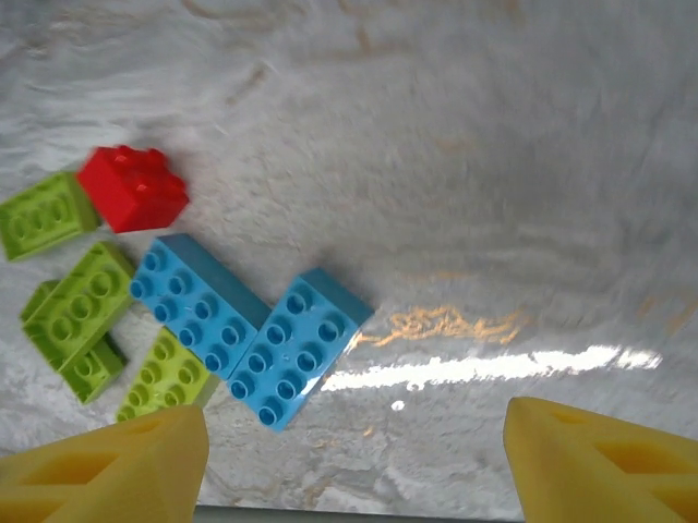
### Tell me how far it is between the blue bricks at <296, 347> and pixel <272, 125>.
92mm

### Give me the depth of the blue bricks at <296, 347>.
168mm

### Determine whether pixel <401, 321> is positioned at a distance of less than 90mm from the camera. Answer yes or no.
no

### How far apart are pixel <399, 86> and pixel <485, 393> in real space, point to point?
121mm

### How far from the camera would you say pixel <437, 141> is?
155mm

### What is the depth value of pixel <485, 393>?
163mm

